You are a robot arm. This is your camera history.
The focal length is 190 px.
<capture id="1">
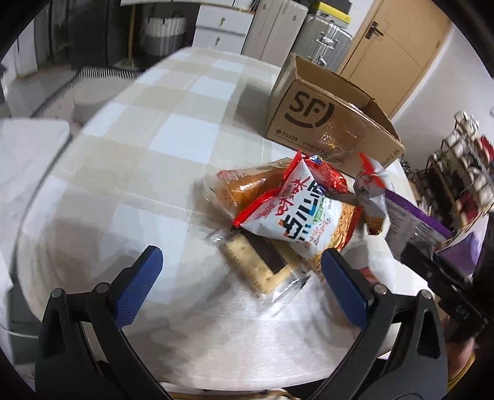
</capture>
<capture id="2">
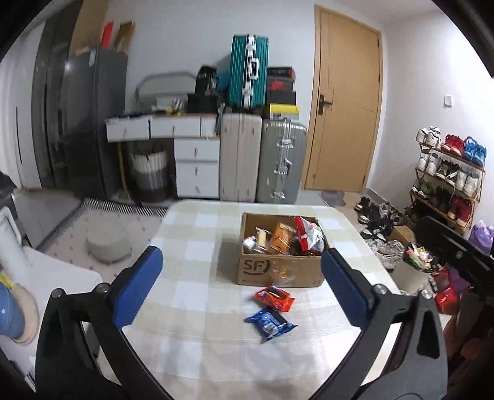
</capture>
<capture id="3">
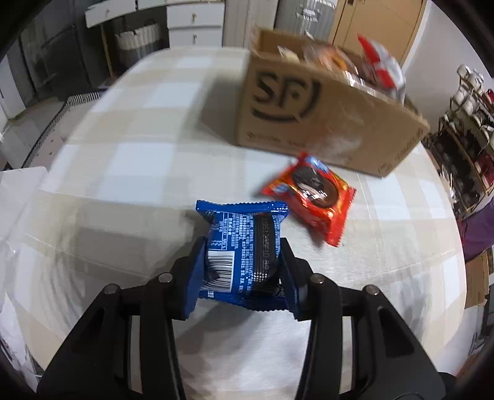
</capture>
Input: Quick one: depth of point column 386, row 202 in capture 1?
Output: about 6.8 inches
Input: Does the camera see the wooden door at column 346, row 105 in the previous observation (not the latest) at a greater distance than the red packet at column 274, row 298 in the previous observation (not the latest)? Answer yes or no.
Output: yes
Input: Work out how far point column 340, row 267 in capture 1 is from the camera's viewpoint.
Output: about 3.3 inches
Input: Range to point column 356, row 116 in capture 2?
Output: about 89.3 inches
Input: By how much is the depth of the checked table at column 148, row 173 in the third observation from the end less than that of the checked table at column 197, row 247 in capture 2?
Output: 15.6 inches
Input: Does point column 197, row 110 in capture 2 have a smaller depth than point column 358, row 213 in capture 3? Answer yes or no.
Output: no
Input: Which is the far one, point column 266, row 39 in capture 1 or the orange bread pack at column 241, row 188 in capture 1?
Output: point column 266, row 39 in capture 1
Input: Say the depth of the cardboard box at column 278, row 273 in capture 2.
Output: about 18.2 inches
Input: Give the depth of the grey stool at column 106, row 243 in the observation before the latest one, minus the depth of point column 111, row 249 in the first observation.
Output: 31.0 inches
